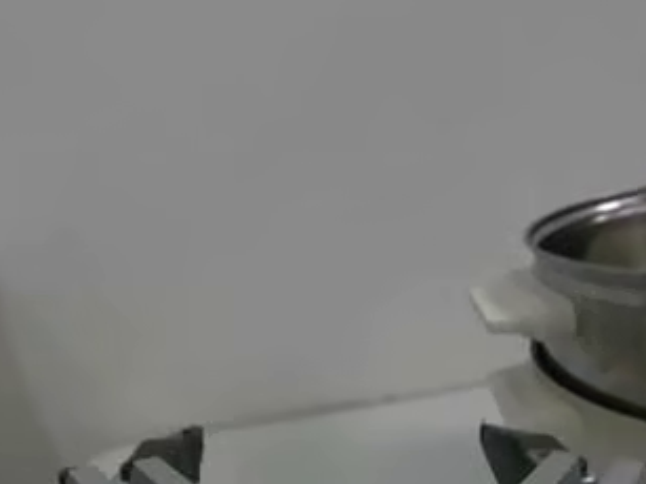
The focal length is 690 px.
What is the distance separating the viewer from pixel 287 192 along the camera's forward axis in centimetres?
71.8

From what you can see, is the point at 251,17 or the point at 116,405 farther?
the point at 116,405

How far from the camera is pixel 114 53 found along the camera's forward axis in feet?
2.263

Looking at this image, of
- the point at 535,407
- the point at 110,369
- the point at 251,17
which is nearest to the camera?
the point at 535,407

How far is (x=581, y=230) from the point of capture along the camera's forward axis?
48.9cm

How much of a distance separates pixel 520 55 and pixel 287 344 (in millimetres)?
380

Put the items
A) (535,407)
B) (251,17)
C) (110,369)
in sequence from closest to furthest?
1. (535,407)
2. (251,17)
3. (110,369)

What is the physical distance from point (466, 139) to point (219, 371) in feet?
1.175

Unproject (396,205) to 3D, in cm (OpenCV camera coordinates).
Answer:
(7.6, -3.7, 72.3)

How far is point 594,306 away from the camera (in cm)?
34.4

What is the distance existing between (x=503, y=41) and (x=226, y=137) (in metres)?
0.292

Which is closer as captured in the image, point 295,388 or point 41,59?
point 41,59

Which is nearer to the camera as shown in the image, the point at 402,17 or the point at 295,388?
the point at 402,17

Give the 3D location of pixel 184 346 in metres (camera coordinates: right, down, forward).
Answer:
(-0.152, 0.113, 0.745)

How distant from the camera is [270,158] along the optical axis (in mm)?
712

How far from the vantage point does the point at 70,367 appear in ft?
2.446

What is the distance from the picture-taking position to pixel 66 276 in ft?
2.389

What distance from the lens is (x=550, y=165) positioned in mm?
719

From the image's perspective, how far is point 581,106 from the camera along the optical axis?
0.709m

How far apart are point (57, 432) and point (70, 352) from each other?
9.7 cm

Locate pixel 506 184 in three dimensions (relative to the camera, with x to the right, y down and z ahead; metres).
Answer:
(0.188, -0.059, 0.722)

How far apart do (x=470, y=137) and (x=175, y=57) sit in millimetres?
306

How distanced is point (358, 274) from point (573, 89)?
0.286 m
